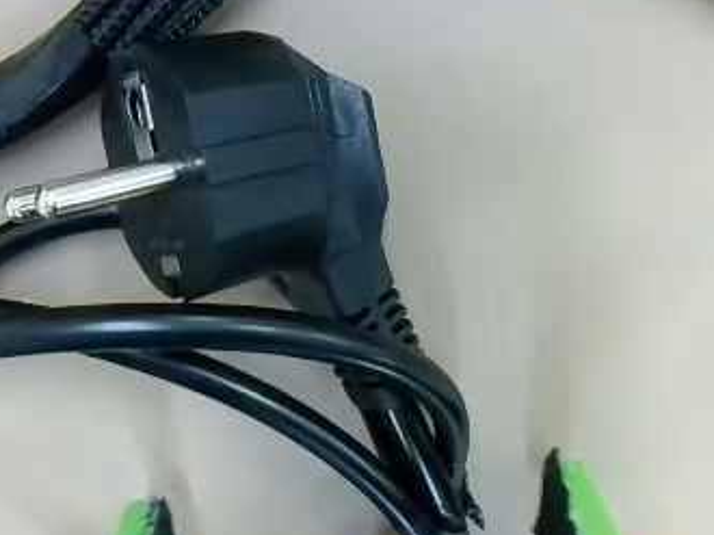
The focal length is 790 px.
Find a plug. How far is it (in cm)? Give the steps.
Position in the image: (243, 176)
Endpoints: (205, 294), (255, 33)
Span in pixels = √((255 - 205)² + (294 - 33)²) = 266 px
Physical span ≈ 3.8 cm
Depth = focal length · physical span / span in pixels = 790 · 3.8 / 266 = 11.3 cm
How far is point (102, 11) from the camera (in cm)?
11.4
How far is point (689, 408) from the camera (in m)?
0.146
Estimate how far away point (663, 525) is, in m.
0.159
